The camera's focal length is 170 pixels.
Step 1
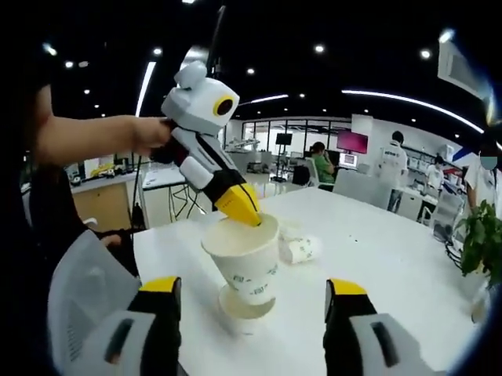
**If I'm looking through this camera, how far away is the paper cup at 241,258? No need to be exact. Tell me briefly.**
The camera is 12 centimeters from the paper cup at 241,258.

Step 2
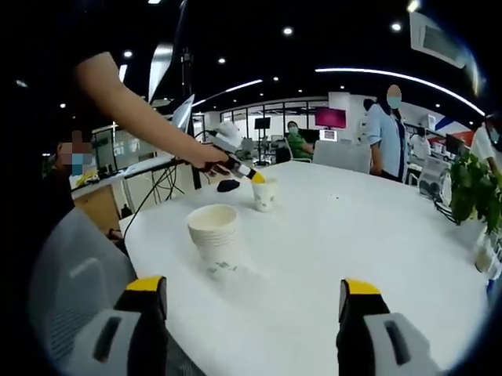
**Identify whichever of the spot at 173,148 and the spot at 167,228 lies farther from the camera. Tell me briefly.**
The spot at 167,228 is further.

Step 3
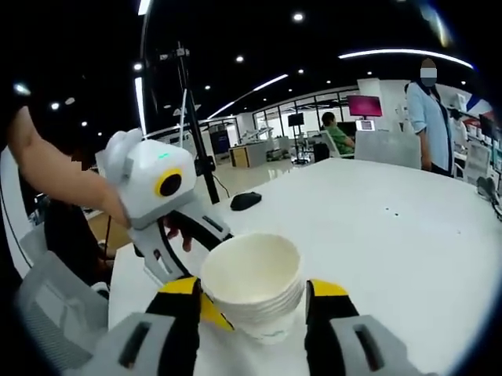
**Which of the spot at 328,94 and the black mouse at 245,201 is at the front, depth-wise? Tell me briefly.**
Looks like the black mouse at 245,201.

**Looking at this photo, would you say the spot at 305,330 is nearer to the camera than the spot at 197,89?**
Yes

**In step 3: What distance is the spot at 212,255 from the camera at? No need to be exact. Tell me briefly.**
11 centimeters from the camera.

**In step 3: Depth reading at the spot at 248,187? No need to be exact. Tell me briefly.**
About 315 centimeters.

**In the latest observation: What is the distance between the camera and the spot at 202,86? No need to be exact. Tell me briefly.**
About 344 centimeters.

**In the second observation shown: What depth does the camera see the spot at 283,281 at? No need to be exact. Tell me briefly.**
Looks like 24 centimeters.

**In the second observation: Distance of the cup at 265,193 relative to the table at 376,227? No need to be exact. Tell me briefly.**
approx 33 centimeters

